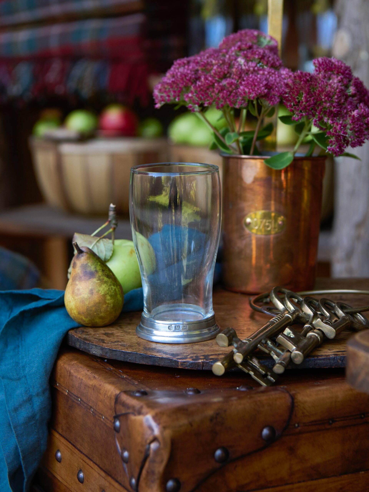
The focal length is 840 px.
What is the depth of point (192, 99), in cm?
79.8
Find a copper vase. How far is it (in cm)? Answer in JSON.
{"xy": [270, 223], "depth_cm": 85.0}
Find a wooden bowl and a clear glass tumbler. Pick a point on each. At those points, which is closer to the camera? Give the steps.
Wooden bowl: pixel (92, 170), depth ≈ 159.8 cm
Clear glass tumbler: pixel (176, 248), depth ≈ 72.8 cm
Depths: 72.8 < 159.8
Closer: clear glass tumbler
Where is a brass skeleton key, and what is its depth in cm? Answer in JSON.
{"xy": [264, 334], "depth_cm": 68.2}
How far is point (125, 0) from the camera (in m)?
1.65
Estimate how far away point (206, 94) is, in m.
0.79
